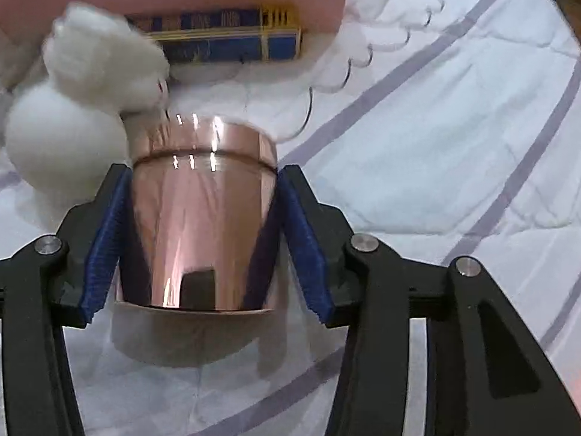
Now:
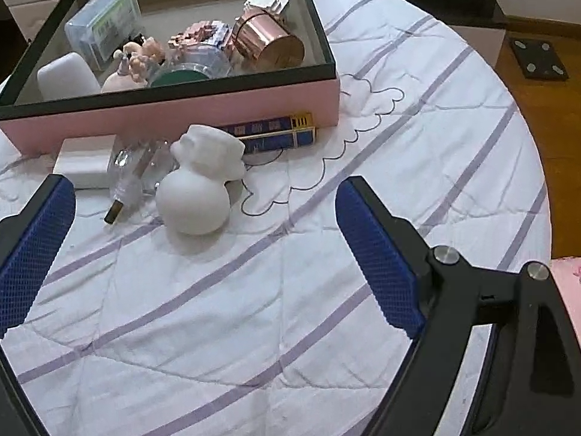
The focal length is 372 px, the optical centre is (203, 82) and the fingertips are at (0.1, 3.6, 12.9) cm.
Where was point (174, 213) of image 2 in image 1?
[21, 156]
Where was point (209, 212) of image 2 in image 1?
[77, 161]
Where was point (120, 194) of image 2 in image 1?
out of view
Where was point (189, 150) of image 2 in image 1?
[54, 49]
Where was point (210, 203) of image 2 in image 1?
[79, 146]
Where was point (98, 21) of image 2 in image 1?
out of view
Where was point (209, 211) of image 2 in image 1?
[78, 159]
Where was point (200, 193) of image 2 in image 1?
[59, 126]
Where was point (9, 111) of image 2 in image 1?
out of view
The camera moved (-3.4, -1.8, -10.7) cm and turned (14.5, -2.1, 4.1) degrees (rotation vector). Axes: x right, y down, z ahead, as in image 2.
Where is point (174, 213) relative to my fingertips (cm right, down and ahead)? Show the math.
Match in image 1: (21, 156)
Lens distortion: large, but it has little effect on this depth
Without the rotation = (21, 156) rotated by (-14.5, 2.1, -4.1) degrees = (31, 273)
Disparity in x = 31 - 174 = -143 px
Pixels from centre = 31 - 203 = -172 px
Depth = (focal length · move right - pixels from centre · move ahead) / disparity = (372 · (-3.4) - (-172) · (-10.7)) / (-143) = (-1264.8 - 1840.4) / (-143) = -3105.2 / (-143) = 21.7 cm
Right of the camera ≈ -1.7 cm
Down from the camera ≈ 8.0 cm
From the fingertips = (right, down, depth) - fingertips = (-1.7, 8.0, 21.7) - (0.1, 3.6, 12.9) = (-1.8, 4.4, 8.8) cm
Between the fingers? no
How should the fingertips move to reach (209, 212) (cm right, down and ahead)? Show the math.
Match in image 1: (77, 161)
Lens distortion: small
Without the rotation = (77, 161) rotated by (-14.5, 2.1, -4.1) degrees = (91, 275)
Disparity in x = 91 - 209 = -118 px
Pixels from centre = 91 - 203 = -112 px
Depth = (focal length · move right - pixels from centre · move ahead) / disparity = (372 · (-3.4) - (-112) · (-10.7)) / (-118) = (-1264.8 - 1198.4) / (-118) = -2463.2 / (-118) = 20.9 cm
Right of the camera ≈ 0.4 cm
Down from the camera ≈ 7.6 cm
From the fingertips = (right, down, depth) - fingertips = (0.4, 7.6, 20.9) - (0.1, 3.6, 12.9) = (0.3, 4.0, 8.0) cm
Between the fingers? no
